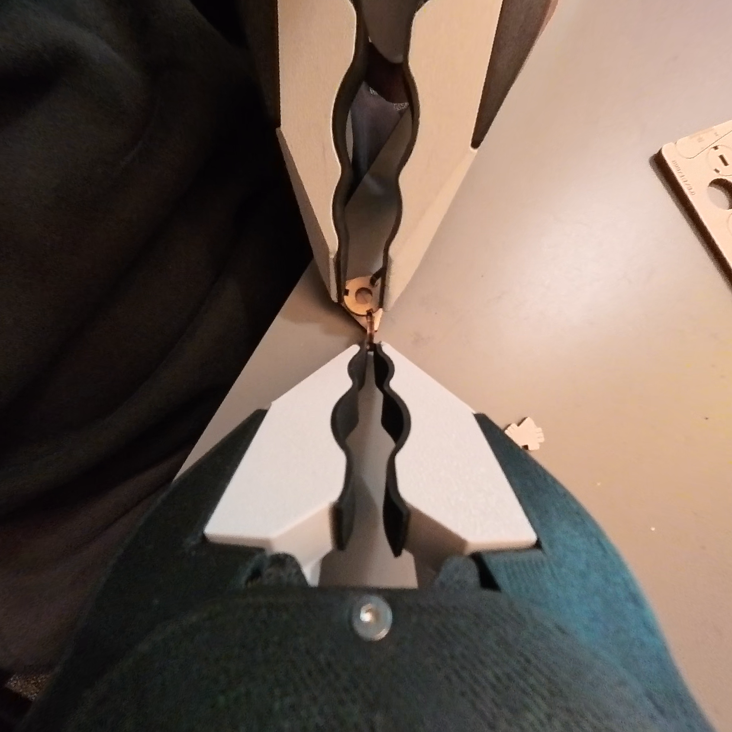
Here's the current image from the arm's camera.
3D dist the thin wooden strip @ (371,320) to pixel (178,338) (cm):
8.7
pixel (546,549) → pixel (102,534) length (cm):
23.9
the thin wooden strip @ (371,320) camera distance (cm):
15.4
